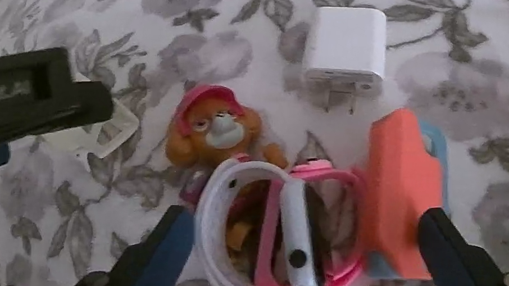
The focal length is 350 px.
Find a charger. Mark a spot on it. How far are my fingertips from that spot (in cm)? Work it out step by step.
Where the fingertips would meet: at (305, 211), depth ≈ 12.9 cm
Charger: at (347, 49), depth ≈ 16.6 cm
Forward = object depth - fingertip depth = 16.6 - 12.9 = 3.7 cm
Right of the fingertips ≈ 2.1 cm
Down from the fingertips ≈ -6.9 cm
Straight-line distance = √(forward² + right² + down²) = √(3.7² + 2.1² + (-6.9)²) = 8.1 cm
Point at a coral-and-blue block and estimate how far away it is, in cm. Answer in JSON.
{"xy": [400, 193], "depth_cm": 12.3}
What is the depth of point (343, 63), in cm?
16.2
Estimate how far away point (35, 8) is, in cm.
29.9
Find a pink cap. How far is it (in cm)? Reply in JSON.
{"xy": [207, 98], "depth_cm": 15.6}
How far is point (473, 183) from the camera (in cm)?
15.0
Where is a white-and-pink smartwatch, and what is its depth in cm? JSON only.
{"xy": [291, 237], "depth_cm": 10.6}
